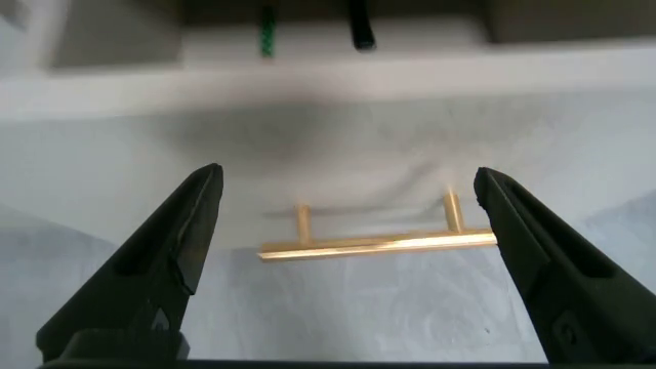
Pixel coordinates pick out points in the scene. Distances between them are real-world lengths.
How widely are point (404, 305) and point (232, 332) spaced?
0.325 metres

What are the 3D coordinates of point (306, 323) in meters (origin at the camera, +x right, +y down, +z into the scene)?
(-0.033, 0.259, 0.619)

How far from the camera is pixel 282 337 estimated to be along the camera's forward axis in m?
0.612

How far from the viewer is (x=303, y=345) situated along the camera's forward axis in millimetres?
607

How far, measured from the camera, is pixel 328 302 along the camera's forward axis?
2.073 feet

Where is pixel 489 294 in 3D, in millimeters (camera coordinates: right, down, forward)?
(313, 210, 628)

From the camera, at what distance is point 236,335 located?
2.022 ft

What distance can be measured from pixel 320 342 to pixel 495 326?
12.82 inches

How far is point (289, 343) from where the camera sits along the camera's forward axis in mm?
608

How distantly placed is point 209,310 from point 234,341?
3.01 inches

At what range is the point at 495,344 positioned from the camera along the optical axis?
0.602 metres

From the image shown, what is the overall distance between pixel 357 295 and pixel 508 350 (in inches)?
11.40

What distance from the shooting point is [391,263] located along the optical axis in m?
0.653

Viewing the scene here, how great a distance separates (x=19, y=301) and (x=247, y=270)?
1.496ft

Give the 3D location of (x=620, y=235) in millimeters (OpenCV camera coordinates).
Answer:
(597, 103, 662)

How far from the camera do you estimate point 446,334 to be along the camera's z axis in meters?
0.610

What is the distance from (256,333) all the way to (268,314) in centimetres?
3.9

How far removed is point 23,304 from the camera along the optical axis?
0.657m
